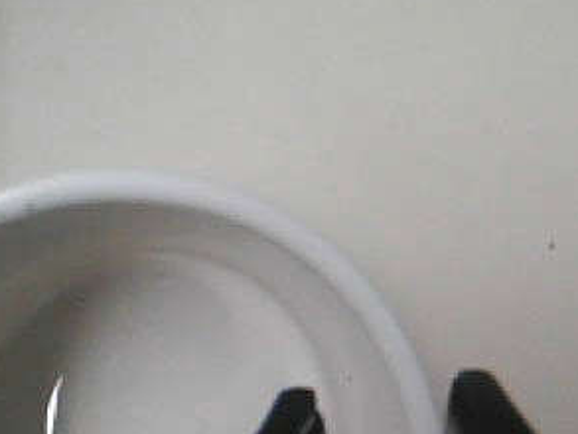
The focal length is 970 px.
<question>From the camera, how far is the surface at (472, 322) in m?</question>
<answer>It's about 0.235 meters away.</answer>
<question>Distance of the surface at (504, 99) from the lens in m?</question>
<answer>Maybe 0.242 meters.</answer>
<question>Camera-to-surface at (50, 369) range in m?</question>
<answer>Estimated at 0.222 meters.</answer>
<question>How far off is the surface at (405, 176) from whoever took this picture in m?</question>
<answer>I'd say 0.238 meters.</answer>
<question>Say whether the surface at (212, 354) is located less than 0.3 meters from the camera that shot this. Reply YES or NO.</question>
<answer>YES.</answer>
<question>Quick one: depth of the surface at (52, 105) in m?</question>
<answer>The depth is 0.232 meters.</answer>
